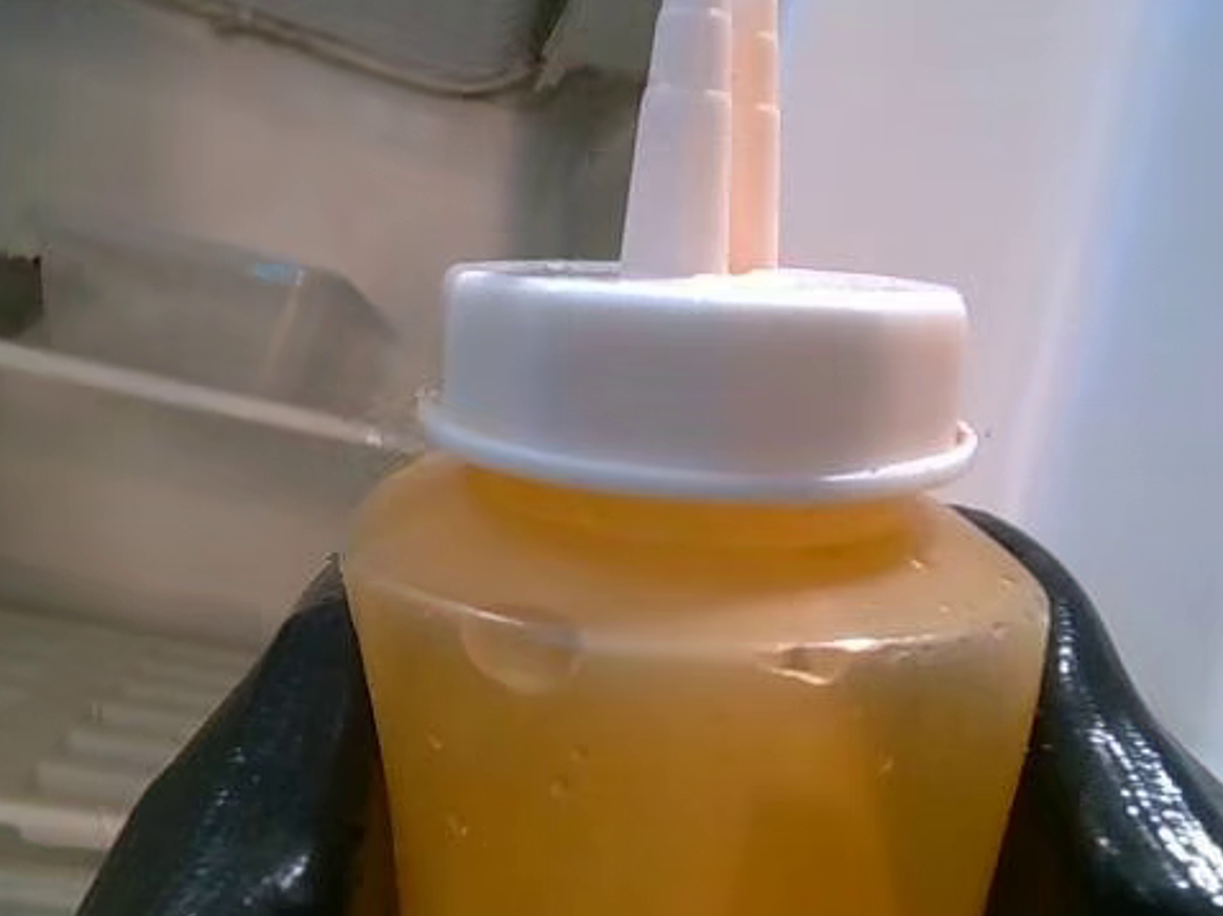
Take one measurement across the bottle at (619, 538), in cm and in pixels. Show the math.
True size ≈ 3.9 cm
Edges: (345, 564), (944, 509)
Apparent size = √((944 - 345)² + (564 - 509)²) = 602 px
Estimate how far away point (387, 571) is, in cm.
6.2
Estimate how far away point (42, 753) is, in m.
0.374
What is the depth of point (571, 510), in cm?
6.1
